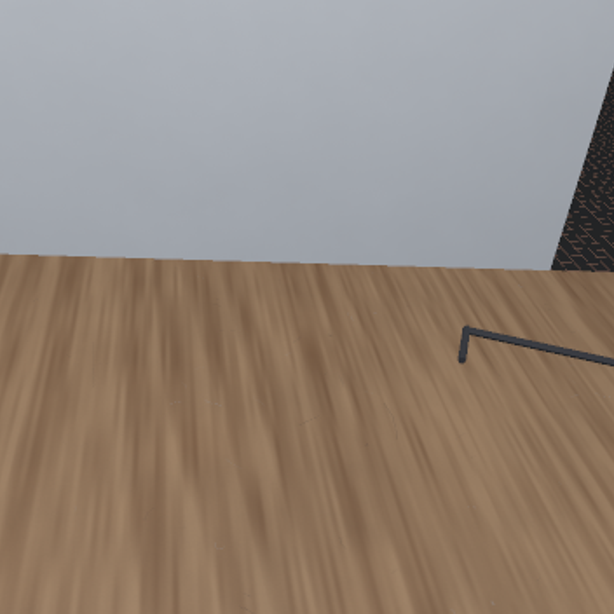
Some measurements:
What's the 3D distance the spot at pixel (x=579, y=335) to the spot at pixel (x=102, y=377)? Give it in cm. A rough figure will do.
24 cm

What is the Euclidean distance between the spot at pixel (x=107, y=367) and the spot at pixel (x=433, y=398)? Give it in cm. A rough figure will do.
14 cm

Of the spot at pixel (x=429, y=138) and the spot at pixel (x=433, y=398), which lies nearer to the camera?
The spot at pixel (x=433, y=398)

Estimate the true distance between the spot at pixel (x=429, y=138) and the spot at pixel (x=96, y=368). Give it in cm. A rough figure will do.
42 cm

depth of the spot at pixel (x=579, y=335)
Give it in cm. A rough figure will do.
39 cm

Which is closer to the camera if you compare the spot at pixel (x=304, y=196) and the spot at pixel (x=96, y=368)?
The spot at pixel (x=96, y=368)

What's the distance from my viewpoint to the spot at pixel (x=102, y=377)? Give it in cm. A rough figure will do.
32 cm

